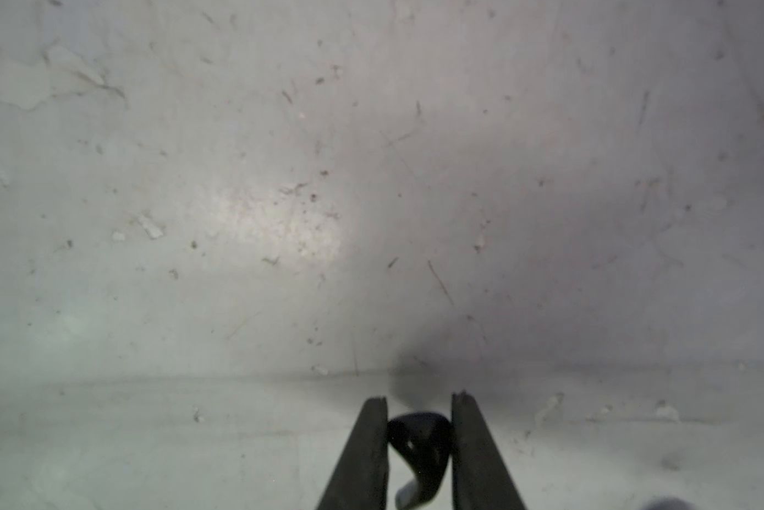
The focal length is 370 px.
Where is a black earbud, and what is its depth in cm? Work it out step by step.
Pixel: (420, 449)
Edges: (417, 412), (428, 502)
Span in the image = √((428 − 417)² + (502 − 412)²) = 91 px
Real span ≈ 2.3 cm
Distance from the camera = focal length × real span ÷ span in the image = 370 × 2.3 ÷ 91 = 9.4 cm
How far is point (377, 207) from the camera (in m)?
0.091
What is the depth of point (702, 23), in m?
0.077
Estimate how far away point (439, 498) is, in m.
0.115
